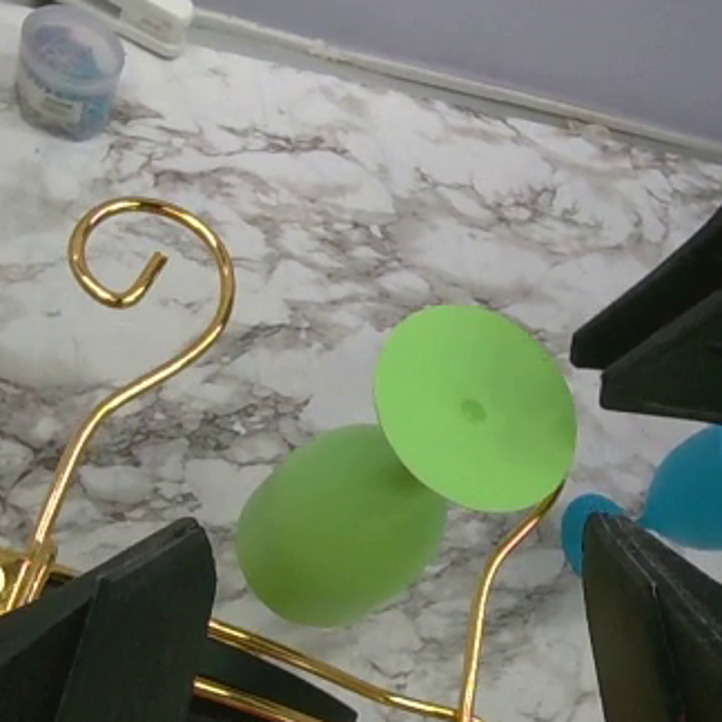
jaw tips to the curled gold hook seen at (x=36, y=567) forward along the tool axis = 1.3 cm.
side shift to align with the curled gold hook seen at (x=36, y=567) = 7.7 cm to the left.
